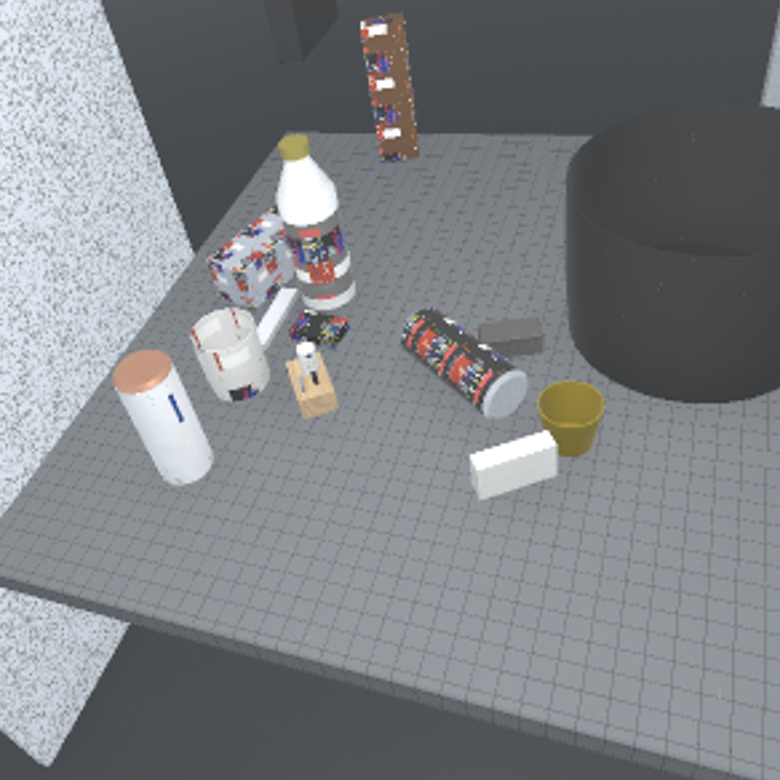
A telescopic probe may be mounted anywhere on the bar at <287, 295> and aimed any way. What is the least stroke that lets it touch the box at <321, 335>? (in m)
0.023
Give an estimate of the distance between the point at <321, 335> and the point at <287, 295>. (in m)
0.098
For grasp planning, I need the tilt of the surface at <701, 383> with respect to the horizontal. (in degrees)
86
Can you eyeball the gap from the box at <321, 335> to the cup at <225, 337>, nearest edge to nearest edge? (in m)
0.042
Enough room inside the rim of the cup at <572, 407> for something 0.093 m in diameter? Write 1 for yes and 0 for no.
0
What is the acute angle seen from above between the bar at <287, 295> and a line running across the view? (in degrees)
72
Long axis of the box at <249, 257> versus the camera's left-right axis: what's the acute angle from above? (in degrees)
53
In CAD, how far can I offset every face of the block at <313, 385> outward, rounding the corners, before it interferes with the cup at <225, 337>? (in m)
0.024
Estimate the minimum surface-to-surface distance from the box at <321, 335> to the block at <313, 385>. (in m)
0.031
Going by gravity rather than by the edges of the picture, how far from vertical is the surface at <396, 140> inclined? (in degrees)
0
